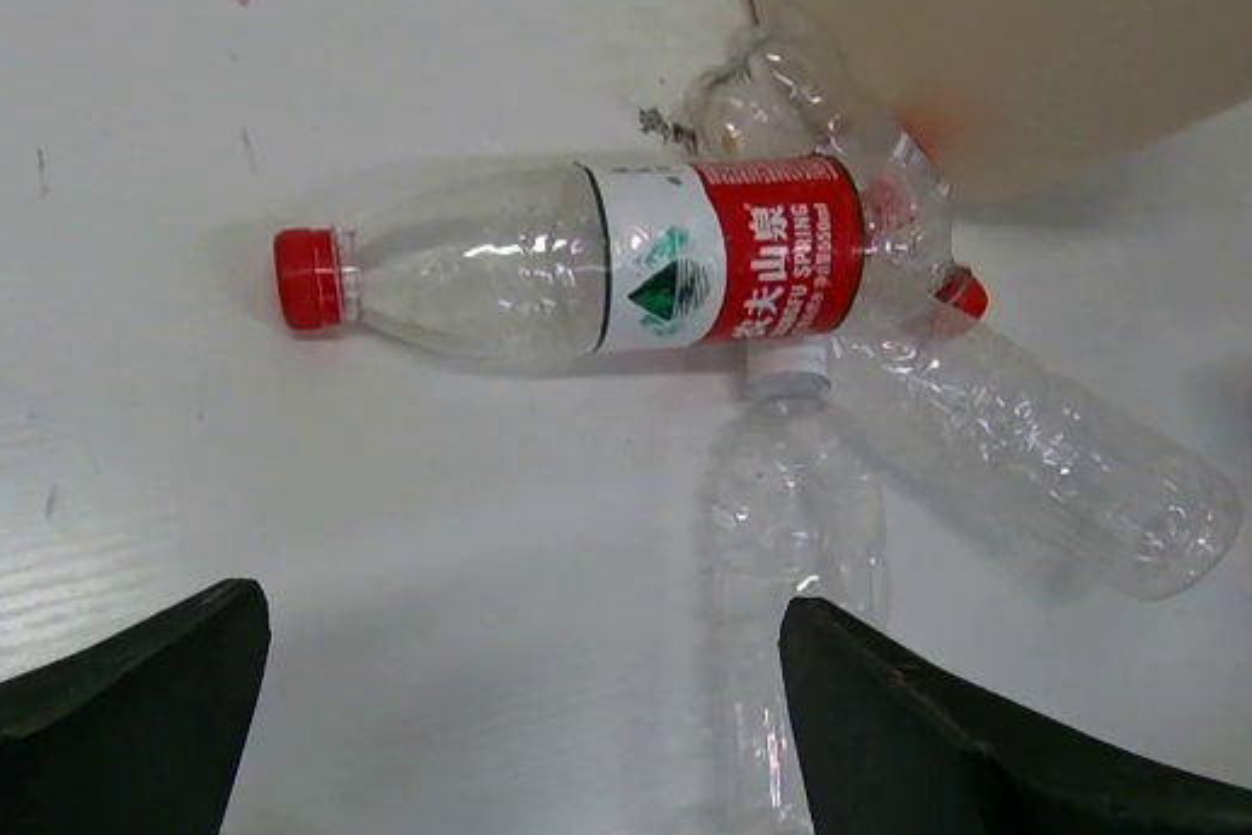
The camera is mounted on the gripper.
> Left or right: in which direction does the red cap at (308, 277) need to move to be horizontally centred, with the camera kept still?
right
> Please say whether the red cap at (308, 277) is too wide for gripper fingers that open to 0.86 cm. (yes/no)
yes
